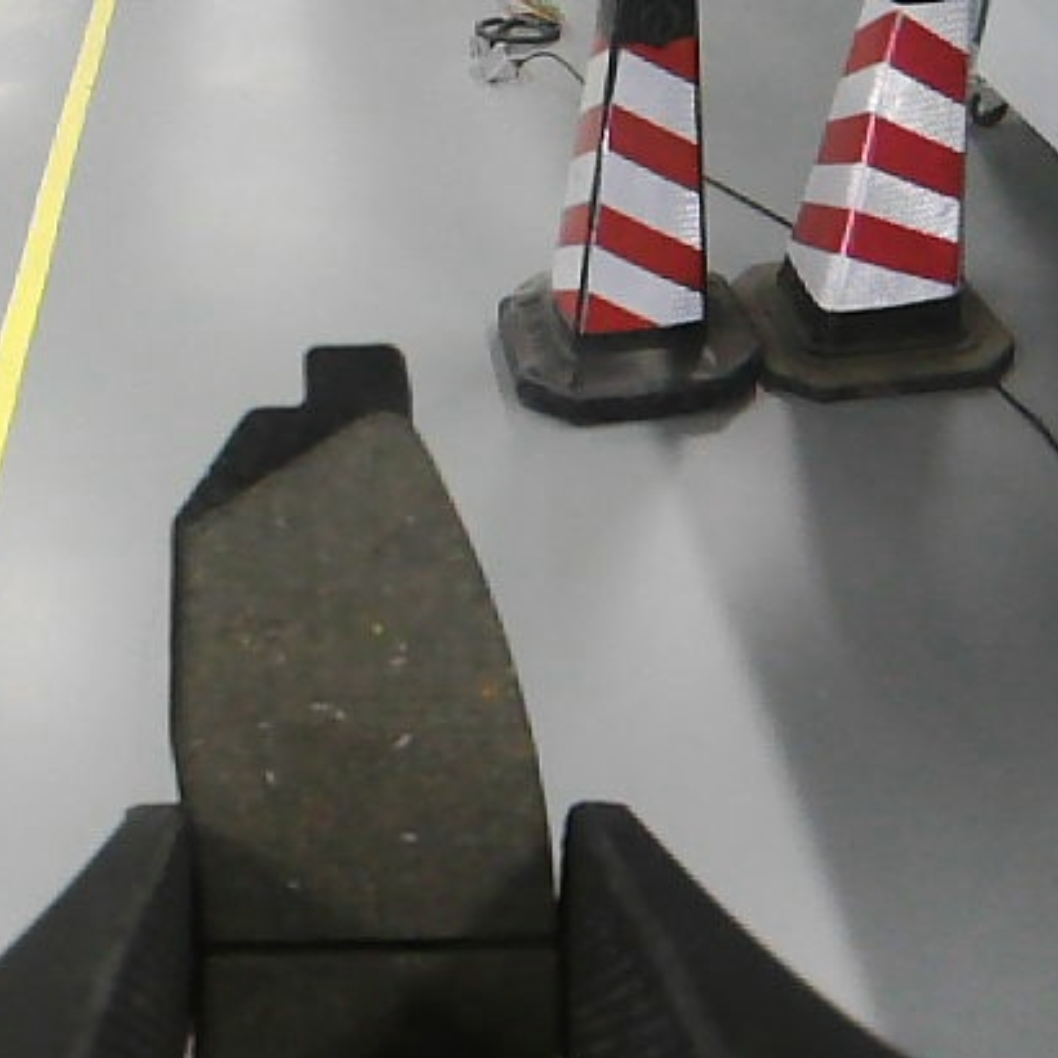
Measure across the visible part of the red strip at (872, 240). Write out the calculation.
True span ≈ 23.7 cm
Edges: (797, 219), (958, 264)
Span in pixels = √((958 - 797)² + (264 - 219)²) = 167 px
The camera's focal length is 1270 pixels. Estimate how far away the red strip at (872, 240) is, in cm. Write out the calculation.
Depth = focal length × true span / span in pixels = 1270 × 23.7 / 167 = 180.2 cm
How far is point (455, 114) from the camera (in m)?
2.717
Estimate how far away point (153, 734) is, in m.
1.484
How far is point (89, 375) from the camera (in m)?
2.082
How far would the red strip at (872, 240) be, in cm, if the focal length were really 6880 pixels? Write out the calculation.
Depth = focal length × true span / span in pixels = 6880 × 23.7 / 167 = 976.4 cm
